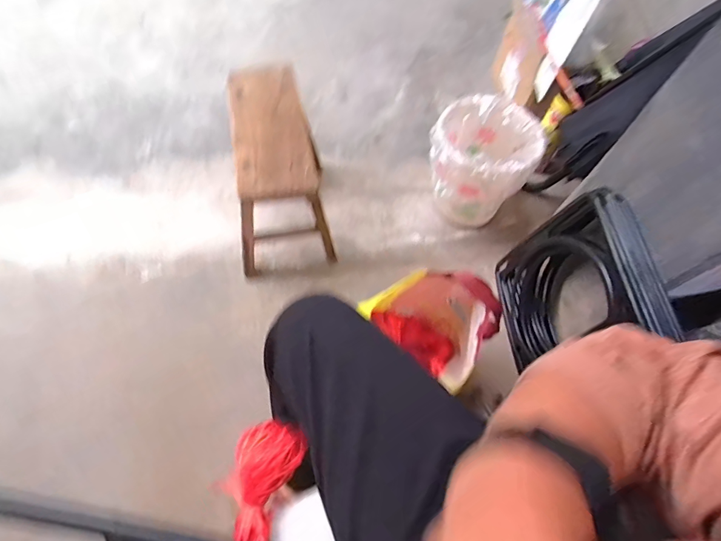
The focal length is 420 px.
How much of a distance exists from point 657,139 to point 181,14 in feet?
4.646

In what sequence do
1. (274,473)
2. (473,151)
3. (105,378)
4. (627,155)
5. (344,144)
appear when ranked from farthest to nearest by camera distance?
1. (344,144)
2. (473,151)
3. (105,378)
4. (627,155)
5. (274,473)

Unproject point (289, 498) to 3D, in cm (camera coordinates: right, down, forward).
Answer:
(-9.4, 30.2, 55.1)

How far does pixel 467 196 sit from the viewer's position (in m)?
0.907

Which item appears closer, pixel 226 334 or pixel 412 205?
pixel 226 334

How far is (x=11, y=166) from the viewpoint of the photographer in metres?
1.089

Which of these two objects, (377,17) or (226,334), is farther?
(377,17)

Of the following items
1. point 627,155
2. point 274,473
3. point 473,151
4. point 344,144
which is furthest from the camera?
point 344,144

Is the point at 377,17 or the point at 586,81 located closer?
the point at 586,81

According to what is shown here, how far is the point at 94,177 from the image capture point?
3.537 ft

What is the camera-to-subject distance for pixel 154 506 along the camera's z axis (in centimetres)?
78.1

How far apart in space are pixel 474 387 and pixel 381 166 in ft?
1.997

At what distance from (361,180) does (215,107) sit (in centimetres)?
46.5

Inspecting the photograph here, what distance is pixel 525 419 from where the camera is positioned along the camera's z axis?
0.217m

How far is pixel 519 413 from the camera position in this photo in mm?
223

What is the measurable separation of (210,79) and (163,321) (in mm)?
752

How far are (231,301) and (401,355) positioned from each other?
547 mm

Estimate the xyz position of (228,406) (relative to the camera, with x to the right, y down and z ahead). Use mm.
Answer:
(-271, 279, 857)

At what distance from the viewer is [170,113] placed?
46.55 inches

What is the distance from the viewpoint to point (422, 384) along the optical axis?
0.448 meters

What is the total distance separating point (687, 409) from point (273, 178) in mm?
649

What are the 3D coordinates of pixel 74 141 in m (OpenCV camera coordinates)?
(-0.772, -0.350, 1.122)

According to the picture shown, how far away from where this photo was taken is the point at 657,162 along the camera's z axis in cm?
64.3
